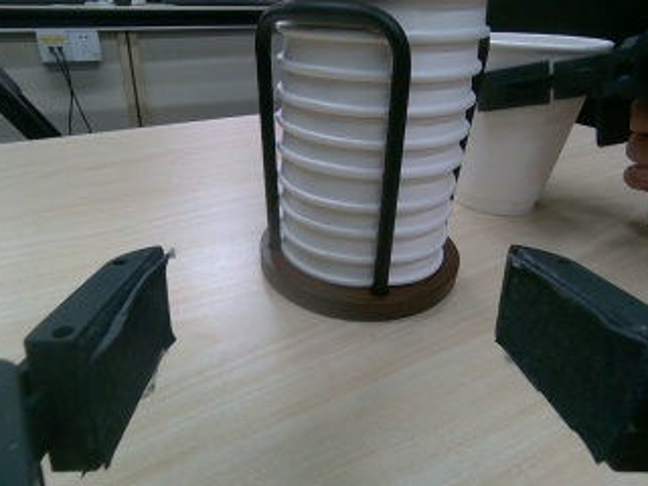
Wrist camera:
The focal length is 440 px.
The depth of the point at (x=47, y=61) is 124.7 cm.
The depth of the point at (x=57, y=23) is 118.3 cm.
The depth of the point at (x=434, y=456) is 14.8 cm.
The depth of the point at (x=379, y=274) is 19.8 cm.
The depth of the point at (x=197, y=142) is 42.7 cm.
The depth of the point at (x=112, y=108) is 143.1 cm.
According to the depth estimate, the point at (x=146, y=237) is 26.1 cm from the camera.
